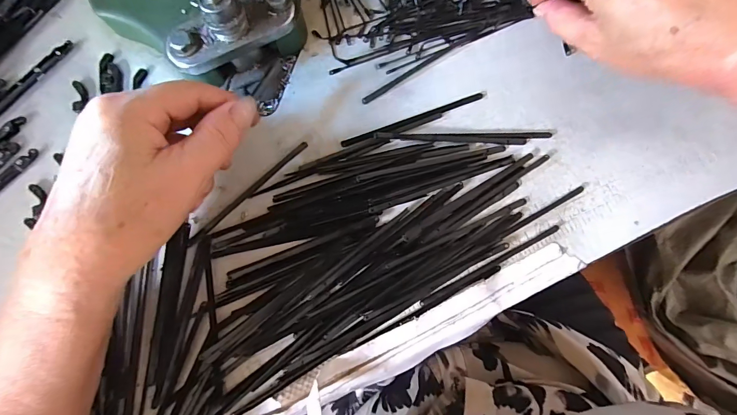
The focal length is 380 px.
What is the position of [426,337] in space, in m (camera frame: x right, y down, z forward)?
(0.035, 0.079, 0.229)

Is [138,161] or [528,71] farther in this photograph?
[528,71]

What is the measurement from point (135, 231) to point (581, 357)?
0.32 metres

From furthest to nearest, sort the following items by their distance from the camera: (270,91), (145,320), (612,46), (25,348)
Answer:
(270,91), (145,320), (612,46), (25,348)

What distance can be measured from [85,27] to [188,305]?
0.21m

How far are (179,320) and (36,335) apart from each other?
79 millimetres

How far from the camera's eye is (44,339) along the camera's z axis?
15.6cm

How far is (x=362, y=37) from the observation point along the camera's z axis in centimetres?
26.3

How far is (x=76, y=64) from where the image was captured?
0.26 meters

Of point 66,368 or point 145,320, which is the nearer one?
point 66,368

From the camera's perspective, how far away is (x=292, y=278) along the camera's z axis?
0.758 feet

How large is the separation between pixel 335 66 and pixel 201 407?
23.1 centimetres

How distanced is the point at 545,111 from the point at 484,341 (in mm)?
209

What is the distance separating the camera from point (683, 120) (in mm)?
250

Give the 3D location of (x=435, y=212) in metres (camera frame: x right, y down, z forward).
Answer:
(0.043, 0.003, 0.239)

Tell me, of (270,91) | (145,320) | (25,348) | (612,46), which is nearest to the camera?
(25,348)

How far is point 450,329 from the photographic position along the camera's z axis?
231 mm

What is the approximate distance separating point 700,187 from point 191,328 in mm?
333

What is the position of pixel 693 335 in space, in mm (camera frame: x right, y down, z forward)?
(379, 149, 441)

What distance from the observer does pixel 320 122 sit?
25.5 centimetres

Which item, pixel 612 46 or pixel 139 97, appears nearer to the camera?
pixel 139 97

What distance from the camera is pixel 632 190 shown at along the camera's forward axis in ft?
0.80

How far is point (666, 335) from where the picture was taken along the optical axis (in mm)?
456
